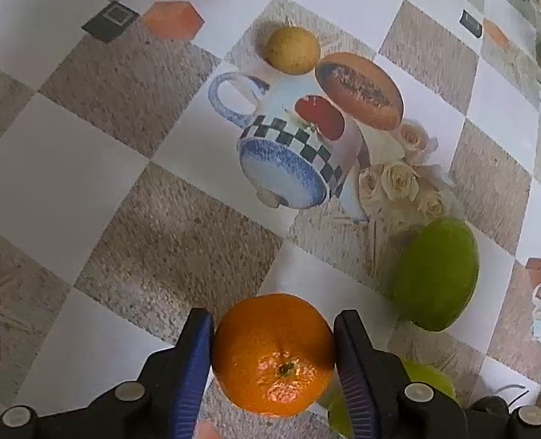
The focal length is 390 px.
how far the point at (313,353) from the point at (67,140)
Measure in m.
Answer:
My estimate is 0.130 meters.
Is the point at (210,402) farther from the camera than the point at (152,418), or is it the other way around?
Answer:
The point at (210,402), by depth.
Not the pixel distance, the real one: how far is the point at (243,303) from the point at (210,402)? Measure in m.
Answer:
0.056 meters or so.
